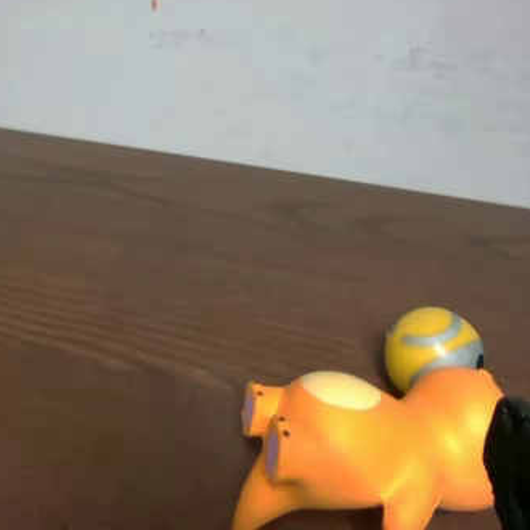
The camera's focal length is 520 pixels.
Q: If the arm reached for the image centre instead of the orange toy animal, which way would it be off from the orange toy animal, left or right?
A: left
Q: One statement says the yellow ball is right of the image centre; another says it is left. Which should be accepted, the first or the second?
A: the first
